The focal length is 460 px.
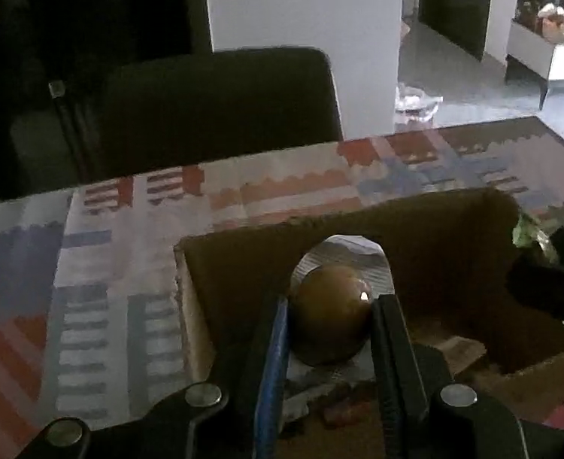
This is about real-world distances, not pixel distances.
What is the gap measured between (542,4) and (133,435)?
2.69 metres

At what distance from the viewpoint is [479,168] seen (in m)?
0.58

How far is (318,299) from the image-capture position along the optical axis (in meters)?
0.12

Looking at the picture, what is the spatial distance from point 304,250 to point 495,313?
0.557ft

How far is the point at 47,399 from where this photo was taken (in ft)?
1.21

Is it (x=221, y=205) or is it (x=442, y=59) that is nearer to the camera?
(x=221, y=205)

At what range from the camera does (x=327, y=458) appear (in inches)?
8.33

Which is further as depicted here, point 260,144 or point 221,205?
point 260,144

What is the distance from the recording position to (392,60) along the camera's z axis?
1424mm

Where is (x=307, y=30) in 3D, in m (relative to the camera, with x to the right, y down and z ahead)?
(0.070, -0.594, 1.293)

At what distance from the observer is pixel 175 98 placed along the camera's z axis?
0.66 metres

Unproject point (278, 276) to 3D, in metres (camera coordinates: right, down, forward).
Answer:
(-0.003, 0.033, 0.323)

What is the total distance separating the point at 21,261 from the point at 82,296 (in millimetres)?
119

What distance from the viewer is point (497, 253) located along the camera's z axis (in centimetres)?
32.7

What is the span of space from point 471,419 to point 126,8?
4.650 ft

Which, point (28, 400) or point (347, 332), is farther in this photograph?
point (28, 400)

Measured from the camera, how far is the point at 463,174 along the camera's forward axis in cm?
57.3

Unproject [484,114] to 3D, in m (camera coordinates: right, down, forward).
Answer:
(1.020, -0.574, 2.126)

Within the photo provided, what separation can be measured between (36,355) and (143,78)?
0.43 m

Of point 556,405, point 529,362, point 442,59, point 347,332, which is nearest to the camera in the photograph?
point 347,332

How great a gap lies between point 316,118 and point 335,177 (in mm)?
133

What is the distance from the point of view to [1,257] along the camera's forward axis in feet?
1.67

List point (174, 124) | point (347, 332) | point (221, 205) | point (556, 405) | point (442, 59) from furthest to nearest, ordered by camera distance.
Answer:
1. point (442, 59)
2. point (174, 124)
3. point (221, 205)
4. point (556, 405)
5. point (347, 332)
